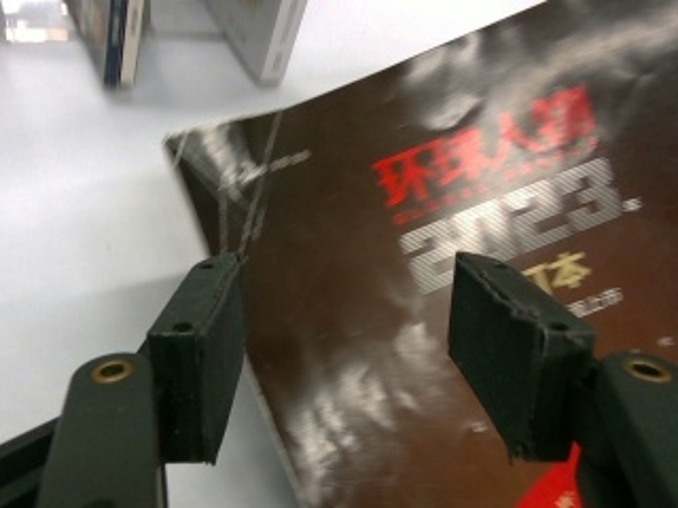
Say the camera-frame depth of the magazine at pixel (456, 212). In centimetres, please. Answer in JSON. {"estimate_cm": 16.7}
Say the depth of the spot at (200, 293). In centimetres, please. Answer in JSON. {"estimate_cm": 8.3}
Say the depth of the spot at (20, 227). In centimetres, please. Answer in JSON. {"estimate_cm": 18.4}
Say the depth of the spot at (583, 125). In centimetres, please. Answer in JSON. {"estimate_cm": 17.3}
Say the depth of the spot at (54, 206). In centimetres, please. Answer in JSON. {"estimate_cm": 19.5}
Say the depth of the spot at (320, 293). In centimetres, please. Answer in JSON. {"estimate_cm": 15.7}
